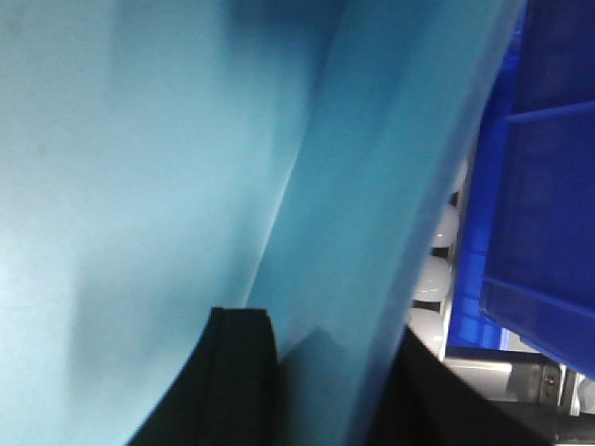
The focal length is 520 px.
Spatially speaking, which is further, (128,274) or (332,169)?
(128,274)

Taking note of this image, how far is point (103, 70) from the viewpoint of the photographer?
0.498 feet

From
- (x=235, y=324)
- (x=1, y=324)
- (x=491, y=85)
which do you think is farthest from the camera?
(x=1, y=324)

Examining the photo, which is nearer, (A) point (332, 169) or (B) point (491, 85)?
(B) point (491, 85)

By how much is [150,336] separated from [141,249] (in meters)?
0.031

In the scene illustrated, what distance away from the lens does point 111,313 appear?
172 millimetres

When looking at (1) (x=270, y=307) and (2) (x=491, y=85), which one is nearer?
(2) (x=491, y=85)

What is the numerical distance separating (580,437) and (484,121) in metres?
0.189

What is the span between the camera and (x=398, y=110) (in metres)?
0.095

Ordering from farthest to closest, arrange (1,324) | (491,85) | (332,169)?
1. (1,324)
2. (332,169)
3. (491,85)

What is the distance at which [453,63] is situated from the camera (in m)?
0.077

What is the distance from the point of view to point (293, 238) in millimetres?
146

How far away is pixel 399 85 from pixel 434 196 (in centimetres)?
3.3

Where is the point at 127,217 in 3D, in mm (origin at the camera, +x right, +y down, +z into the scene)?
(-54, -2, 164)

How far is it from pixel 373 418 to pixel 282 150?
0.109m

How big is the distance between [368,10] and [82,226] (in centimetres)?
10.6

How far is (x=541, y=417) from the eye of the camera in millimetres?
313

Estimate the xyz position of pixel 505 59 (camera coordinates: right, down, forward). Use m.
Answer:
(0.111, -0.087, 0.276)

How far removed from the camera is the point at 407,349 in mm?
90

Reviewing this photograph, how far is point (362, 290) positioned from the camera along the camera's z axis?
8.4cm

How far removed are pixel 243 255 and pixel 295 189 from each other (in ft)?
0.109

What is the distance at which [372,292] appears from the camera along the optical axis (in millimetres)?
80

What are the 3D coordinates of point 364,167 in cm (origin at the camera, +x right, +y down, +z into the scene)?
(1.4, -1.1, 10.5)
